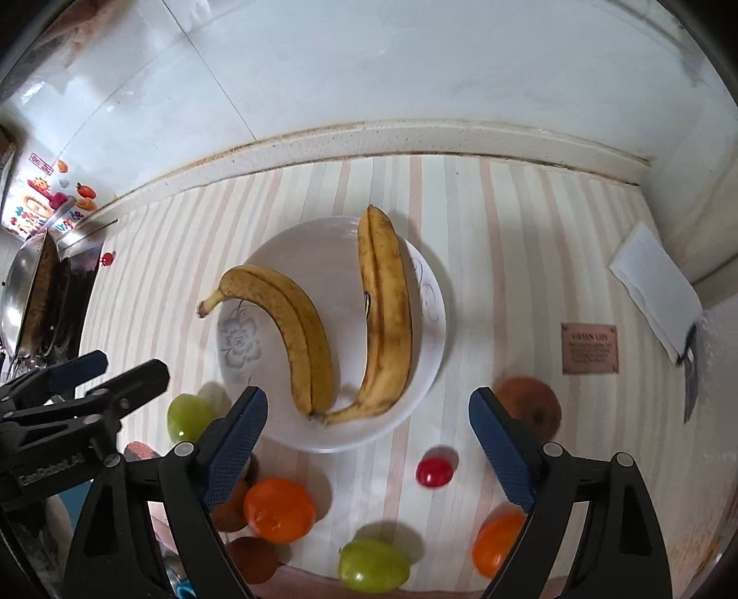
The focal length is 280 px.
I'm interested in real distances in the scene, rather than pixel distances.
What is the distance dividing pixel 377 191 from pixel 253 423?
267mm

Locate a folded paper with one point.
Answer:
(655, 285)

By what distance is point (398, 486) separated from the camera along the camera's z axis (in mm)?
208

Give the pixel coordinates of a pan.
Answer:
[32, 294]

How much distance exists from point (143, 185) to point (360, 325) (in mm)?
474

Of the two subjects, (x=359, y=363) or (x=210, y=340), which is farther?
(x=210, y=340)

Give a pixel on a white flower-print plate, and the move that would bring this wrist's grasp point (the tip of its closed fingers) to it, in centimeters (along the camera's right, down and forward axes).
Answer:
(323,249), offset (-4.3, -9.9, 14.0)

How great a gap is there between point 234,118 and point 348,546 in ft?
1.51

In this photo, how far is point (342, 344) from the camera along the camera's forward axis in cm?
24.7

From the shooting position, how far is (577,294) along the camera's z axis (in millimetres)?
220

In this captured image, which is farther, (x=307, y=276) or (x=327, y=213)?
(x=327, y=213)

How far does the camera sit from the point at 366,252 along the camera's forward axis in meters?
0.21

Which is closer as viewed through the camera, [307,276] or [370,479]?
[370,479]

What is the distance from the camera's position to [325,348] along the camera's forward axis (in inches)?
8.63

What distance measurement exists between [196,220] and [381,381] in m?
0.34

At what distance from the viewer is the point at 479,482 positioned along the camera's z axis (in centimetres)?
19.6

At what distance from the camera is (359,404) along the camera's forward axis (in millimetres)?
196

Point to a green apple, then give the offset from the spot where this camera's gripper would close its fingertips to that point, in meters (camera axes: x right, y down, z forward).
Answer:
(185, 415), offset (-0.170, 0.058, 0.086)

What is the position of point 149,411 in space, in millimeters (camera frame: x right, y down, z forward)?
(-281, 127, 274)

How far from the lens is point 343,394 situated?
234 millimetres

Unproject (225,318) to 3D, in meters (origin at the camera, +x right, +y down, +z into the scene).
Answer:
(-0.135, 0.004, 0.250)
